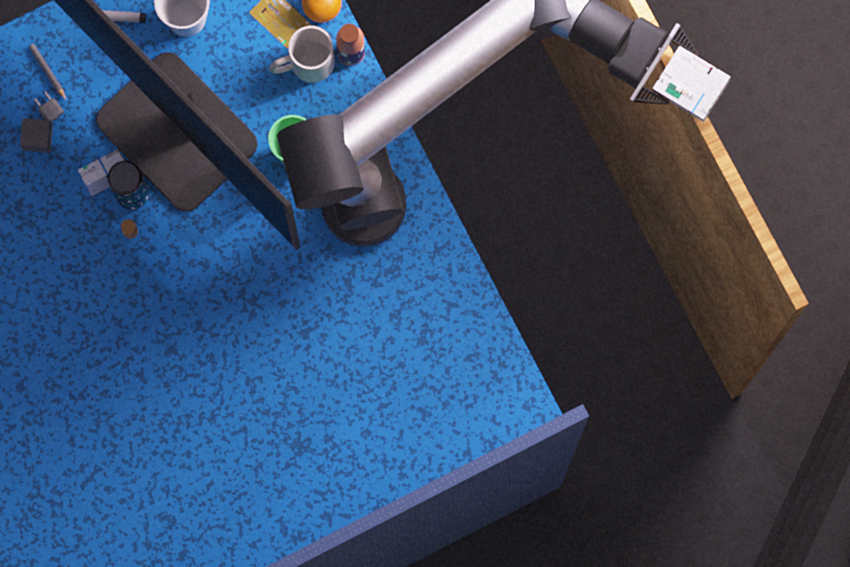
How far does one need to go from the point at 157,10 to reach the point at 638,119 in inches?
32.80

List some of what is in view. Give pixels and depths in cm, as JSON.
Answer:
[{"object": "cup", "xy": [183, 15], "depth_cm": 514.1}, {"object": "cube", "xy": [36, 135], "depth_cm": 506.9}]

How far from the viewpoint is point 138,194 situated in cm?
500.2

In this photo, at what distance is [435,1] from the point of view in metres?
5.947

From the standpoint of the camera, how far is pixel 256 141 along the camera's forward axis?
200.88 inches

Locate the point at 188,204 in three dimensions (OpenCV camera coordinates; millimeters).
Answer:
(-370, -124, 5085)

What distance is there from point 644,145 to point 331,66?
0.605 meters

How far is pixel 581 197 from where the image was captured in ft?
19.316

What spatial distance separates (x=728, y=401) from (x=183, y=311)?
3.949 feet

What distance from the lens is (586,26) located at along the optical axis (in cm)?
480.6

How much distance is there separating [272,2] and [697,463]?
4.089ft

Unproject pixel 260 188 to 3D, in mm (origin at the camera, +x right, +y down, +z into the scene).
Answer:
(-238, -138, 4718)

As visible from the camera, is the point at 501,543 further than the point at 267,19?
Yes

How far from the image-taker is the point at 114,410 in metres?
5.042

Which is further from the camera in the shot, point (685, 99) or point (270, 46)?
point (270, 46)

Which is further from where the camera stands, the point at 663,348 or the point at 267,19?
the point at 663,348

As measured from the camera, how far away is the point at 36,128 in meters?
5.071

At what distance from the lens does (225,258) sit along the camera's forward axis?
5.082m
